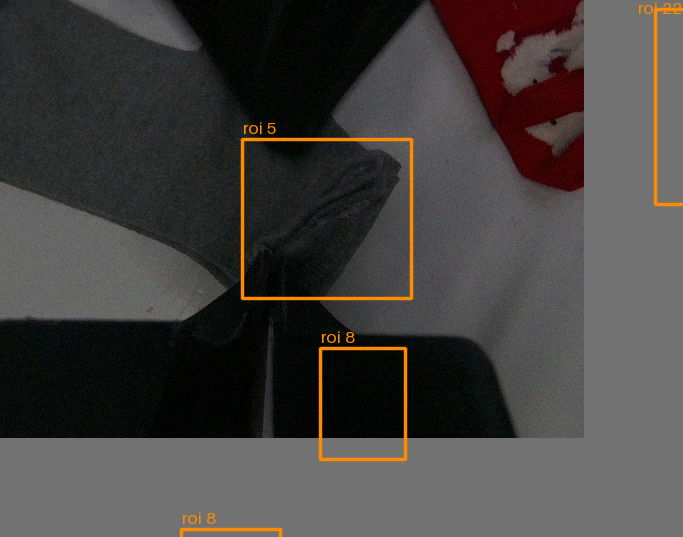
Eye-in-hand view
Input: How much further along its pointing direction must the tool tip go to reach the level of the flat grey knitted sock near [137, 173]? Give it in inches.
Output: 1.4 inches
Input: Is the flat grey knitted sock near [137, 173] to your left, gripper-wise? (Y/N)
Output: Y
